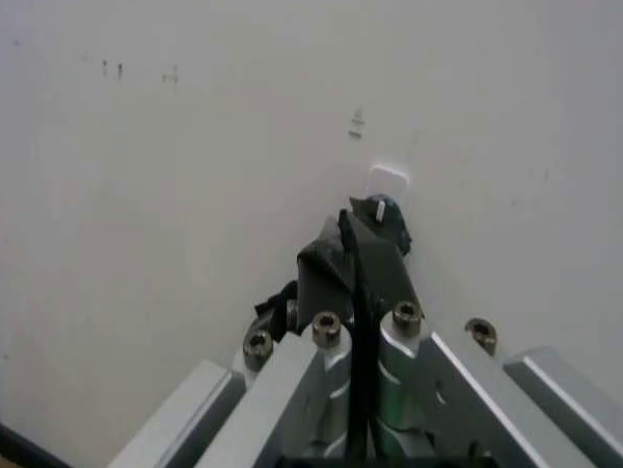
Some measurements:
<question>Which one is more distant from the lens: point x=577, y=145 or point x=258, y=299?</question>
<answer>Point x=258, y=299.</answer>
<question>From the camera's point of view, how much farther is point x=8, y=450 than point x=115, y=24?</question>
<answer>Around 24.3 cm.</answer>
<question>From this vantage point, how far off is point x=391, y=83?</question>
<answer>Around 40.9 cm.</answer>
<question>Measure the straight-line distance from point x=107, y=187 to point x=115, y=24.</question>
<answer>Around 19.5 cm.</answer>
